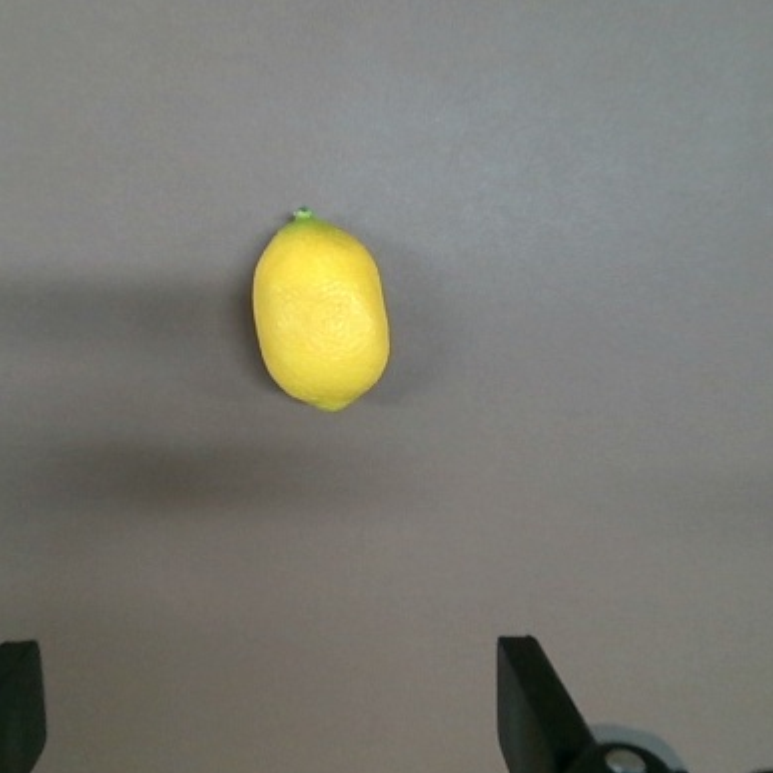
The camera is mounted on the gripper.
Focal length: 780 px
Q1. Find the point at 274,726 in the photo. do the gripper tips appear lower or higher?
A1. Higher

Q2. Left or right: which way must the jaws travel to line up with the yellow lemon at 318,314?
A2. Right

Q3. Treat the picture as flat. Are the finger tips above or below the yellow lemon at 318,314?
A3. Below

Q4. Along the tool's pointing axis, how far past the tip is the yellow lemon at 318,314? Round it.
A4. 0.18 m

